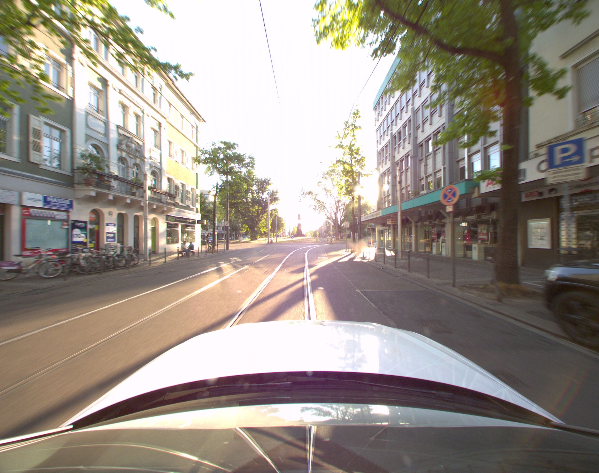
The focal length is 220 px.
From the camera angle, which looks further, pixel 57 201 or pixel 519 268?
pixel 57 201

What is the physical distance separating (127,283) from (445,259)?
1544cm

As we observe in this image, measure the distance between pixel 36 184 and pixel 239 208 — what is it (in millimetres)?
53098

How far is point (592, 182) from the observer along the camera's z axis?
23.8 feet

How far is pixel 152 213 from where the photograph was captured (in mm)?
20179

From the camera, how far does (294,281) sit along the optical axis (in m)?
7.76

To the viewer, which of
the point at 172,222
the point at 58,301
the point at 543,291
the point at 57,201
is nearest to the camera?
the point at 543,291

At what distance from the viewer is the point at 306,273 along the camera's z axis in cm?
959

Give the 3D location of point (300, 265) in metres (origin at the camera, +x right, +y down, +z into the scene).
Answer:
(-0.19, 1.62, 12.22)

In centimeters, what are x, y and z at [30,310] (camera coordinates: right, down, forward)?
(-601, 164, 494)

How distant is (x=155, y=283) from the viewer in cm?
769

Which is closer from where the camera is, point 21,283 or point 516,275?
point 516,275

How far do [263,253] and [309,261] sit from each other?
7892 millimetres

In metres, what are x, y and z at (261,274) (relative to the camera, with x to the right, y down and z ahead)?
(-1.73, 1.62, 9.29)

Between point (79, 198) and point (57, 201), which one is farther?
point (79, 198)

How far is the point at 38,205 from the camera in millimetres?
11402

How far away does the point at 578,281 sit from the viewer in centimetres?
321

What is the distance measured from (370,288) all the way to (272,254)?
46.0 feet

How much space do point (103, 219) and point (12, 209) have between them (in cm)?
478

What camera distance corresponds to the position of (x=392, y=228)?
23854 millimetres

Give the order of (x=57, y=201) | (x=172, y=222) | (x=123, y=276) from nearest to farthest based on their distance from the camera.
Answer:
(x=123, y=276) → (x=57, y=201) → (x=172, y=222)

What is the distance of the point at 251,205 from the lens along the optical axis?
57.9m

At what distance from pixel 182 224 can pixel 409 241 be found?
78.2 feet
